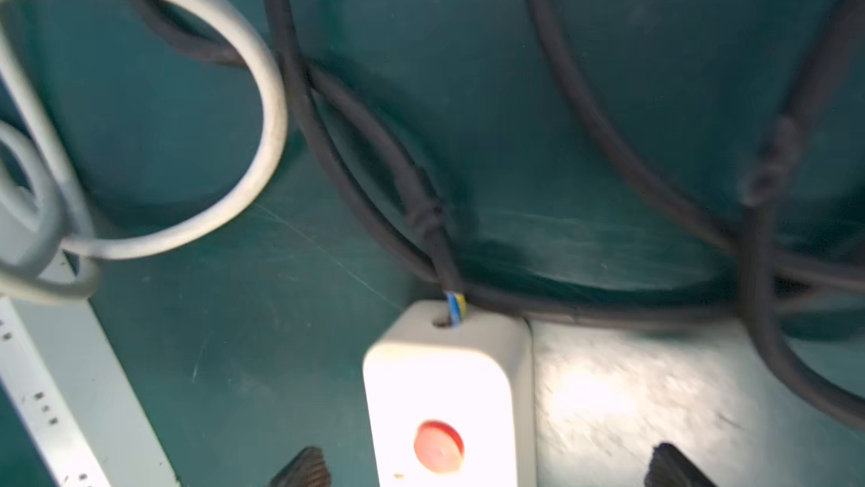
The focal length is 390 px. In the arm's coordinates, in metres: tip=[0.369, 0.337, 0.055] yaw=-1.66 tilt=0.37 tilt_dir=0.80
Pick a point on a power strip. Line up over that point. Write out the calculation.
Power strip: at (450, 380)
Where the gripper would land: (494, 443)
Gap right in the picture ≈ -0.012 m
Gap up in the picture ≈ 0.016 m
Picture right, in the arm's axes = (cos(yaw), sin(yaw)) = (cos(-1.66), sin(-1.66)) = (-0.089, -0.996)
Picture up, in the arm's axes = (-sin(yaw), cos(yaw)) = (0.996, -0.089)
Move = gap right × picture right + gap up × picture up = -0.012 × (-0.089, -0.996) + 0.016 × (0.996, -0.089) = (0.017, 0.011) m
Target = tip + move = (0.369, 0.337) + (0.017, 0.011) = (0.386, 0.348) m
Length of the move = √(0.017² + 0.011²) = 0.02025 m
Lined up before moving (within 0.02 m)? 0.02025 ≥ 0.02, so no
